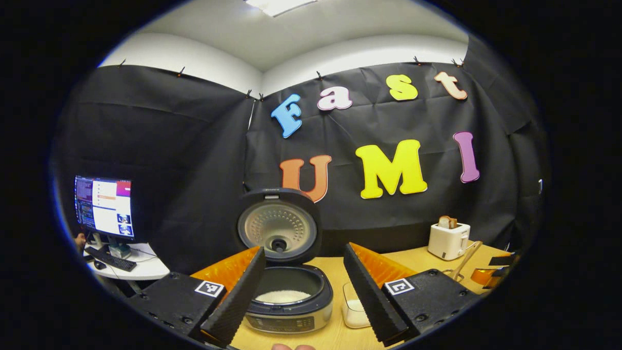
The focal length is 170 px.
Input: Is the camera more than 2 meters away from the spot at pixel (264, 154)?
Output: No.
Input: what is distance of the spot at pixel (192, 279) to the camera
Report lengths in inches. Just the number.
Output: 2.3
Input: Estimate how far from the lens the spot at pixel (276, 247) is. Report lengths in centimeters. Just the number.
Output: 36.8
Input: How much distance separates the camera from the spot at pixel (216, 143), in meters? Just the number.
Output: 0.895
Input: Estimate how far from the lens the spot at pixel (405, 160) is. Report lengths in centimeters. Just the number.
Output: 66.5
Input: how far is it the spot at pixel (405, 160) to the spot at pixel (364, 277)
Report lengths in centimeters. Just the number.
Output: 72.2
